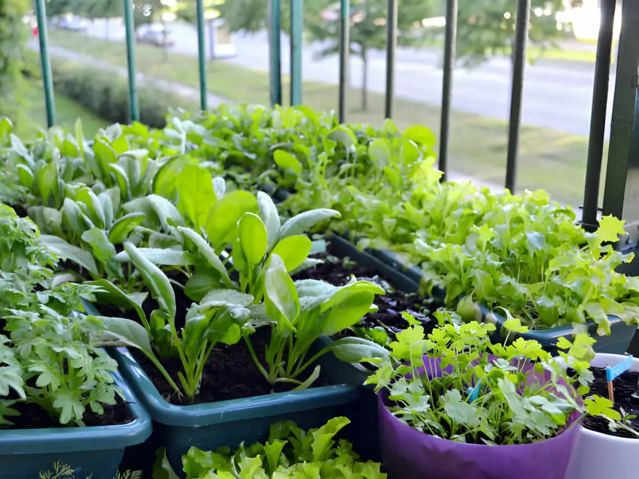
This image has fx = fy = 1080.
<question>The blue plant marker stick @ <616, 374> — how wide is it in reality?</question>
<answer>Measured across, the blue plant marker stick @ <616, 374> comes to 0.6 in.</answer>
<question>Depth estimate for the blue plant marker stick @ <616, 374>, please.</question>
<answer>From the viewpoint of this photo, the blue plant marker stick @ <616, 374> is 42.6 in away.</answer>
